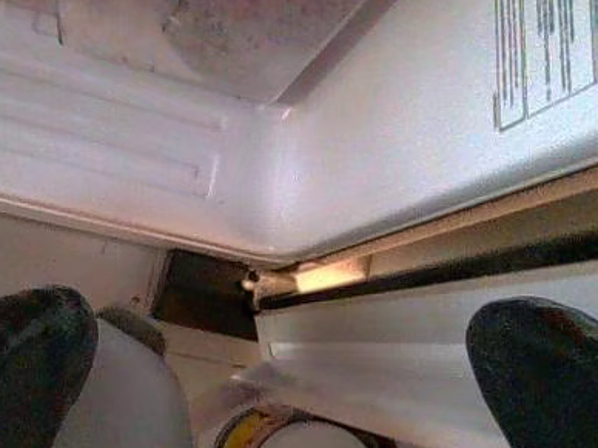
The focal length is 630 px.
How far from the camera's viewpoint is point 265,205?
406mm

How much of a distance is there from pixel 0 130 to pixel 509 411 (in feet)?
1.129

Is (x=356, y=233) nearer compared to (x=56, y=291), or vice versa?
(x=56, y=291)

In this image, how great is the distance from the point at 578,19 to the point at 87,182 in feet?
0.932

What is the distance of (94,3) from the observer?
1.035ft

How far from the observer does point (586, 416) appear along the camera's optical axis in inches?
3.17

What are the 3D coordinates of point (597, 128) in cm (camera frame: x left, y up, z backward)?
(-7.2, 2.3, -16.3)

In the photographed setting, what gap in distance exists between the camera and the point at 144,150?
0.384m

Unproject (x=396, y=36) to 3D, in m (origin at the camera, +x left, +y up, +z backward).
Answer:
(-0.040, 0.078, -0.270)

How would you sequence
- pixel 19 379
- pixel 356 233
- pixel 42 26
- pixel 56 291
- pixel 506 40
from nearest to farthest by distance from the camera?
pixel 19 379
pixel 56 291
pixel 506 40
pixel 356 233
pixel 42 26

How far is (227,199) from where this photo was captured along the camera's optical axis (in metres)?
0.398

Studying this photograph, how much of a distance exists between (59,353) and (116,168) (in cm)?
30.4

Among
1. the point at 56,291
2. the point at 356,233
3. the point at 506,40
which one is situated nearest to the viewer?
the point at 56,291

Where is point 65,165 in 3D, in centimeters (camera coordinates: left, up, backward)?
(14.2, 3.6, -36.7)

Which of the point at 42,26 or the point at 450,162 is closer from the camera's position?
the point at 450,162

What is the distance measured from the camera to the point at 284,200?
39.5 centimetres

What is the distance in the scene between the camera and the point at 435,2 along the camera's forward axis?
240 mm

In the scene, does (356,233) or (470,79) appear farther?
(356,233)

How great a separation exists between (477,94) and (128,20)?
197mm

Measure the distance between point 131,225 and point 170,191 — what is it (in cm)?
3.2

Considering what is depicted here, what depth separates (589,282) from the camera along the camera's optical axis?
0.528ft

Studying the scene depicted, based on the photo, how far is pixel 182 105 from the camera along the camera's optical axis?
394mm

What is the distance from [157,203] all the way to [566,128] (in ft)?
0.866
